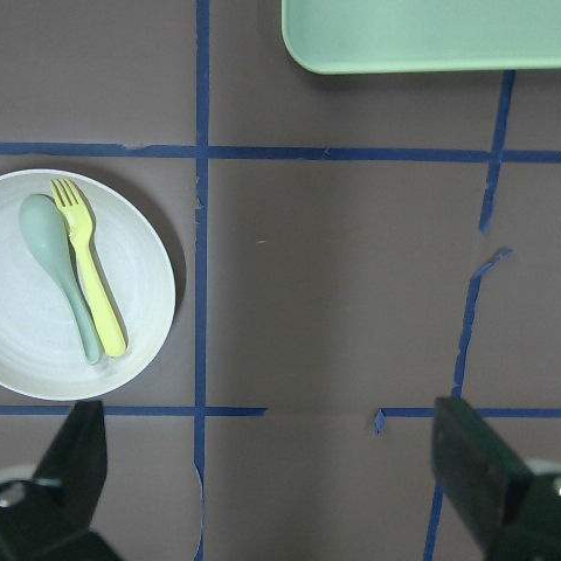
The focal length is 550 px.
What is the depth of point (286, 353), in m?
0.494
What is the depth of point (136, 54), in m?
0.417
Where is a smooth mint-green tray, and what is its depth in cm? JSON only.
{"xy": [331, 35], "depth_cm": 41.3}
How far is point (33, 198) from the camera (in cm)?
44.3
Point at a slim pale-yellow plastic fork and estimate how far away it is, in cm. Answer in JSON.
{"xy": [69, 199], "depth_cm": 43.7}
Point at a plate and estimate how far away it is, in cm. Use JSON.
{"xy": [4, 314], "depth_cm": 47.2}
